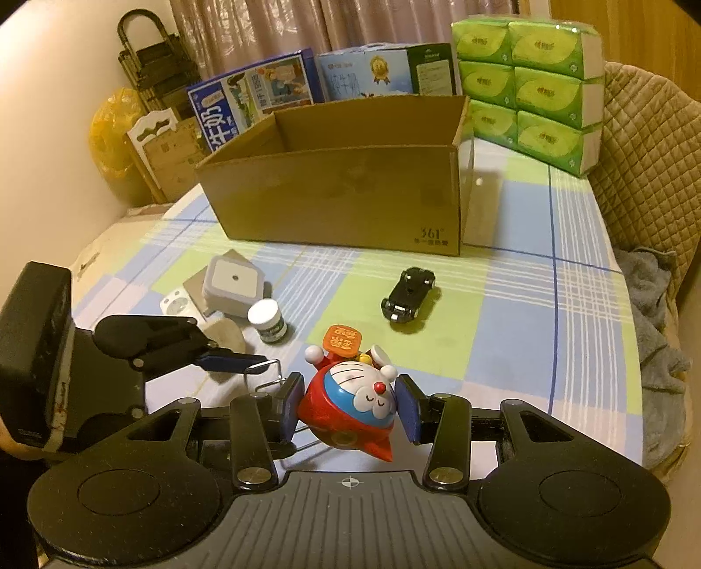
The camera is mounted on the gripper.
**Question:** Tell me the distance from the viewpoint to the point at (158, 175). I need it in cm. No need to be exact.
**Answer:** 130cm

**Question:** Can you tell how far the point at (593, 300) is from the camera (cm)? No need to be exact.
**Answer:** 26cm

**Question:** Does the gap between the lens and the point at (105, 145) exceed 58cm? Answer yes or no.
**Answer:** yes

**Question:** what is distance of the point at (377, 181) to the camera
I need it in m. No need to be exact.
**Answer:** 0.31m

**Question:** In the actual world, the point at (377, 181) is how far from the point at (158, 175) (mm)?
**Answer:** 1461mm

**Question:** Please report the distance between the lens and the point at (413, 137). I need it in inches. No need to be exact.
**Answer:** 18in

